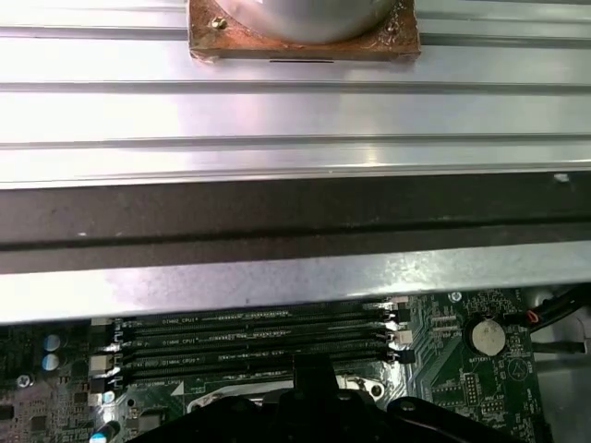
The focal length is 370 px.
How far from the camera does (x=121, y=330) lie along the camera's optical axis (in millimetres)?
178

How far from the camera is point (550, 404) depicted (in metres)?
0.220

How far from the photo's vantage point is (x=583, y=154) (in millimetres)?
265

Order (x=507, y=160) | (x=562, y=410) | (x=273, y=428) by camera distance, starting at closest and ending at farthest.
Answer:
(x=273, y=428)
(x=562, y=410)
(x=507, y=160)

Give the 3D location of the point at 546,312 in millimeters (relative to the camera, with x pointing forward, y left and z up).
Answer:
(225, -157, -54)

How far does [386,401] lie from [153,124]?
0.214 metres

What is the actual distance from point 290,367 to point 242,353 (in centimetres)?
2.6

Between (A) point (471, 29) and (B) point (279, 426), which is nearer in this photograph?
(B) point (279, 426)

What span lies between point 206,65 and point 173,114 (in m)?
0.041

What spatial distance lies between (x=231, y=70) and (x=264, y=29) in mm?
34

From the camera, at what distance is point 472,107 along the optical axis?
261 mm

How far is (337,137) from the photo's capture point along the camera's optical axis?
9.66 inches

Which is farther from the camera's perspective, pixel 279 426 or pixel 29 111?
pixel 29 111

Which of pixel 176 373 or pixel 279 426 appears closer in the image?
pixel 279 426

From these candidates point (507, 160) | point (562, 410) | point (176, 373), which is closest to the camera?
point (176, 373)

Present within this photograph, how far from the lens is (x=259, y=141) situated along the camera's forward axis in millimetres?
240

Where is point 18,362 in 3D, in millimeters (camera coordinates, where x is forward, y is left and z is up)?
(180, 137, -68)

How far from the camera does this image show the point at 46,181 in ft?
0.713

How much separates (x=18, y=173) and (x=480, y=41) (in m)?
0.326

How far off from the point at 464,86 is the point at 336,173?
0.118 metres

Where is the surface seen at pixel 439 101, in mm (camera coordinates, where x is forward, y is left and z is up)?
(259, -103, 88)

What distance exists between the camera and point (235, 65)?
244 millimetres

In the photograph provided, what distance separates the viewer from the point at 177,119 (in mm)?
235
